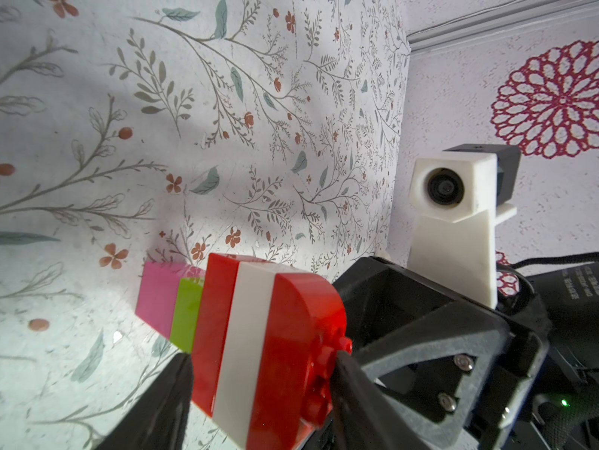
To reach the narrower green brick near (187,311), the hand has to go left.
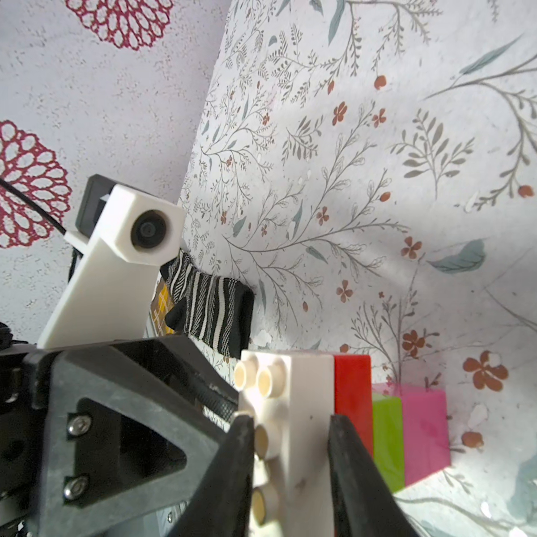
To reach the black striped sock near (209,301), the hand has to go left.
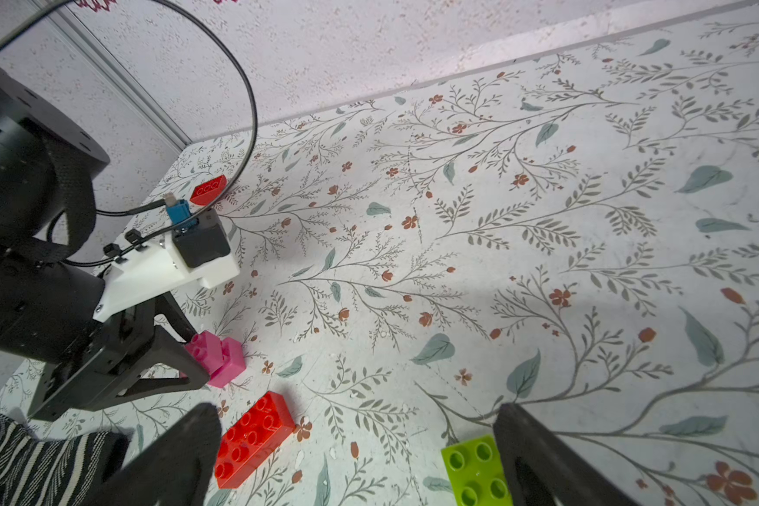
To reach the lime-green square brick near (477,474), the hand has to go right.
